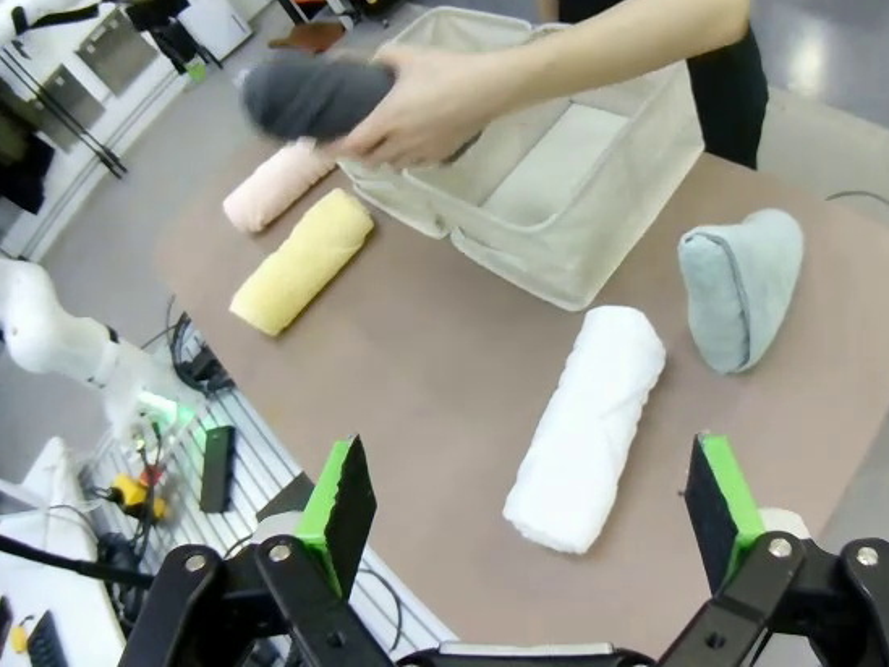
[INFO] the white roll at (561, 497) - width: 7.9 cm
